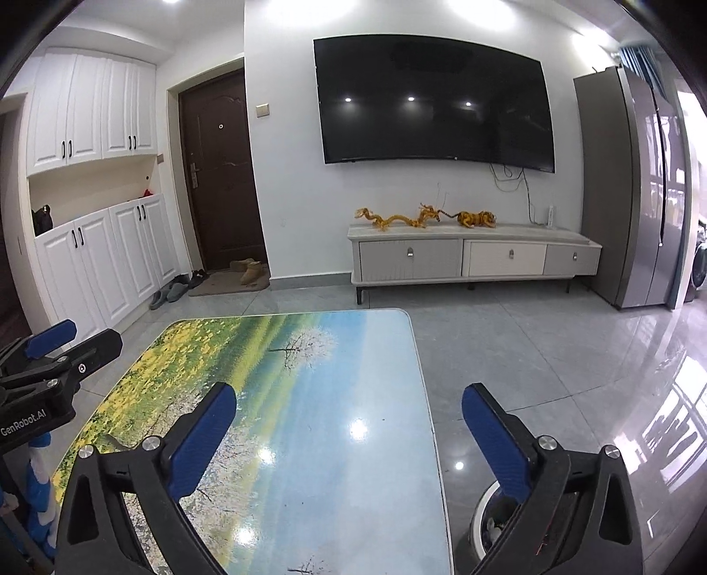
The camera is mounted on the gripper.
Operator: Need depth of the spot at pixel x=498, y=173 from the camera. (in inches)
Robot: The depth is 55.7 inches.
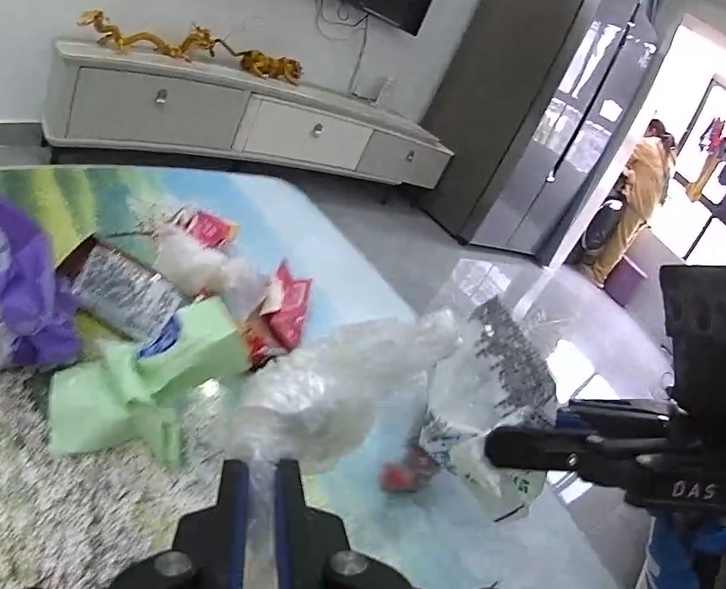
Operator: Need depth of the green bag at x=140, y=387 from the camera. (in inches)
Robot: The depth is 7.6 inches.
